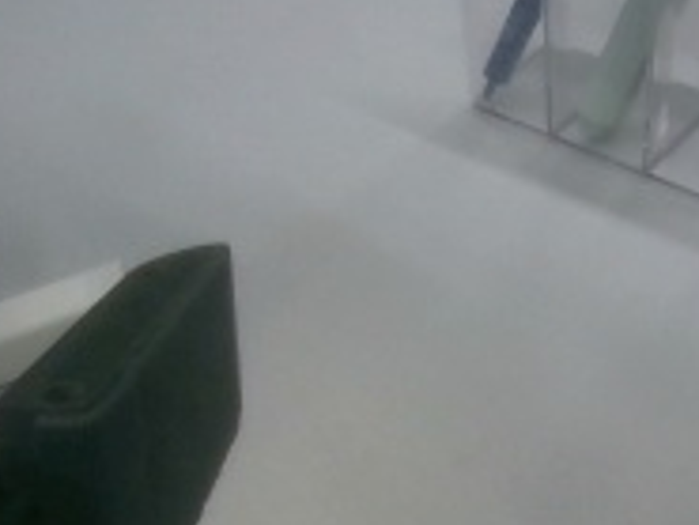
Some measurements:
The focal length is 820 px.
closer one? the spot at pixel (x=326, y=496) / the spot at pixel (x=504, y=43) the spot at pixel (x=326, y=496)
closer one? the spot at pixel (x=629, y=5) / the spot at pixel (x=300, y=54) the spot at pixel (x=629, y=5)
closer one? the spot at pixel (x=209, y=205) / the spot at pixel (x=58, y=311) the spot at pixel (x=58, y=311)
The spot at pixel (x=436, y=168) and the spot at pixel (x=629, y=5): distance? 9.7 cm
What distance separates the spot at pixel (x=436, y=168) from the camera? 31.3 cm
